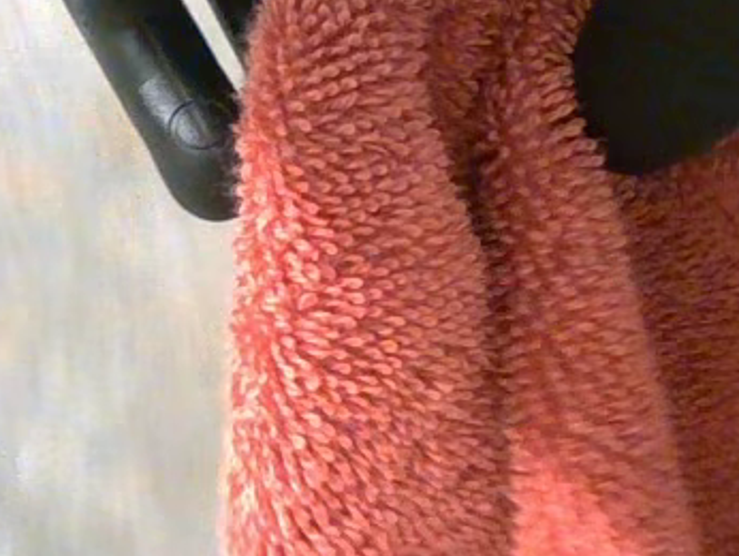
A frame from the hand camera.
Find the distance between point [103, 475] and the camera.
A. 35.2cm B. 52.1cm C. 16.1cm D. 23.8cm
=> B
Find the distance between point [54, 287] and the camera.
A. 51.8cm B. 33.1cm
=> A
Find the distance between point [95, 283] and the camera.
A. 51.9cm B. 24.3cm C. 35.5cm D. 75.9cm
=> A
Find the distance between point [165, 351] and the camera.
A. 52.2cm B. 25.8cm C. 105.4cm D. 12.8cm
=> A
Find the distance between point [144, 379] and the camera.
A. 152.5cm B. 89.2cm C. 52.1cm D. 260.9cm
=> C
